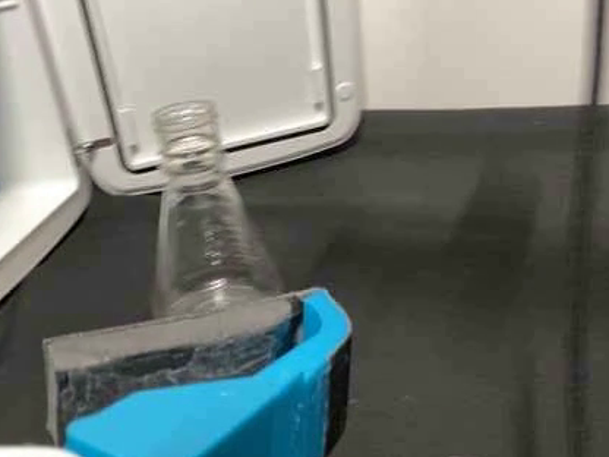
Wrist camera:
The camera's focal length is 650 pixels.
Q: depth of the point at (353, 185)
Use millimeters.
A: 574 mm
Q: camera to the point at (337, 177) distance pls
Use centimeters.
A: 59.2 cm
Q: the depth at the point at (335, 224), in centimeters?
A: 50.8 cm
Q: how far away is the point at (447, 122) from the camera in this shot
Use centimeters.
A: 69.2 cm
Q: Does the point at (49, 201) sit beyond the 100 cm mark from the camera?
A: nope
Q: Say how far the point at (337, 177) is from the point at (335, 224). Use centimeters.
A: 9.4 cm
